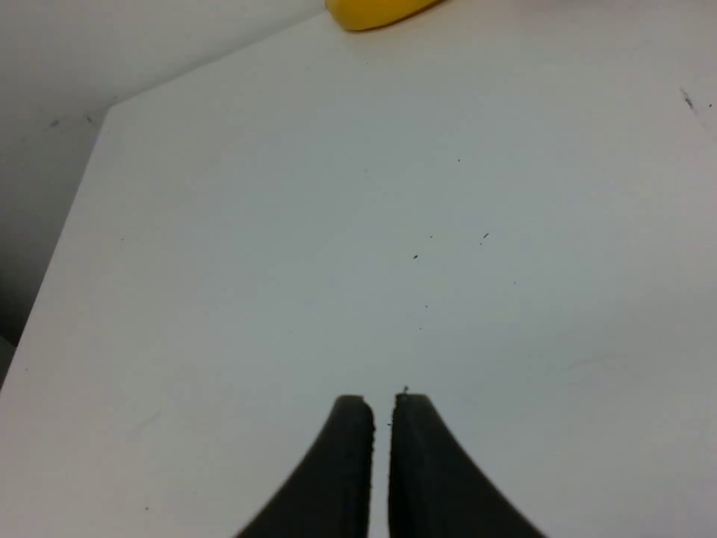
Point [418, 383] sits 10.8 in from the camera.
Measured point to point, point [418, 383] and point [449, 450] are 7.2 in apart.
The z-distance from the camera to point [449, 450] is 3.7 in.
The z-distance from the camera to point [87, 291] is 16.6 in.
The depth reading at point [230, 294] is 14.3 in.
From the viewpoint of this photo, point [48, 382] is 14.8 in away.
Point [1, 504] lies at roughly 12.9 in from the camera.
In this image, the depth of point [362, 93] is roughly 17.4 in.
